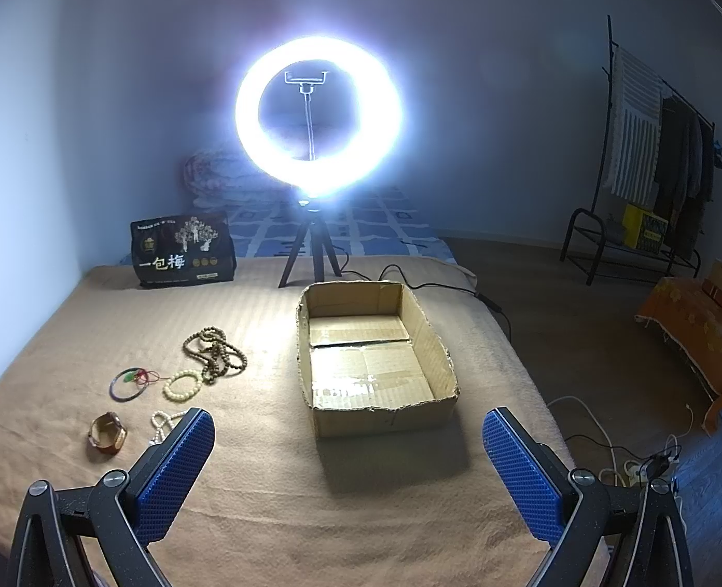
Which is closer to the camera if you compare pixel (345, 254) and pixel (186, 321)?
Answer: pixel (186, 321)
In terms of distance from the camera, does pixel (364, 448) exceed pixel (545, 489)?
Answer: yes
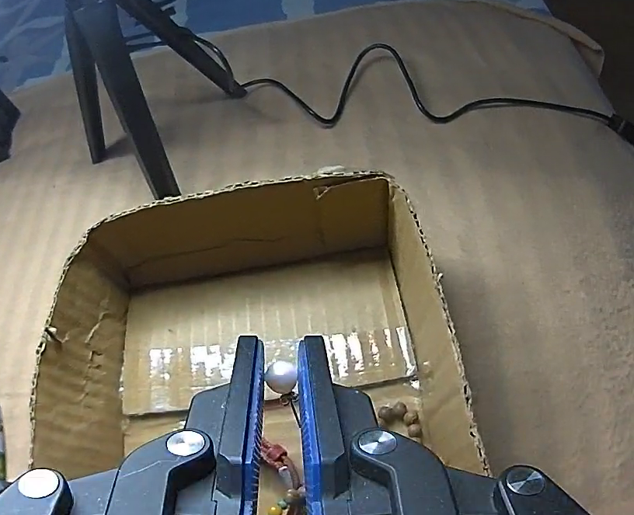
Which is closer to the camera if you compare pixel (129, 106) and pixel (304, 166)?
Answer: pixel (129, 106)
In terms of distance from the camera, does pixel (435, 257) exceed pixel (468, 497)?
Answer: yes
